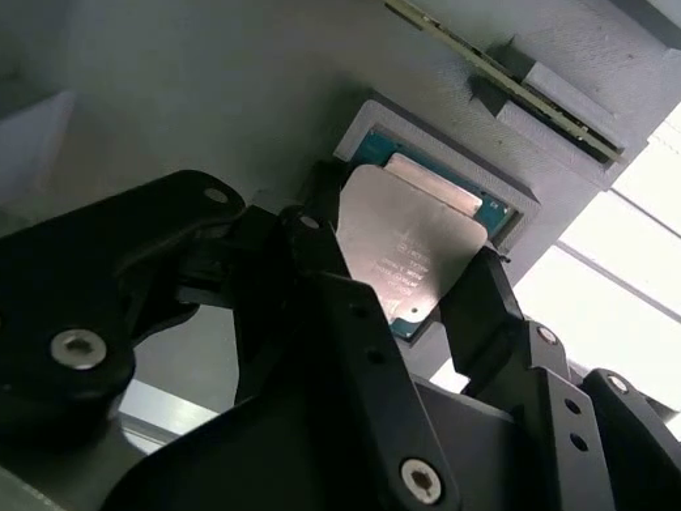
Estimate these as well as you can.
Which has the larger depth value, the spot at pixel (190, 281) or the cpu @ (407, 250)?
cpu @ (407, 250)
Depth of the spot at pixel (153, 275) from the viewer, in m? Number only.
0.096
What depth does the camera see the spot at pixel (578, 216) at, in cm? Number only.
16.0
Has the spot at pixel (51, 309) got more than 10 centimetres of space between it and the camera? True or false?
False.
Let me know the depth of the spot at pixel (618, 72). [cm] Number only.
13.1
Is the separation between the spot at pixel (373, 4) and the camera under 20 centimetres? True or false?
True.
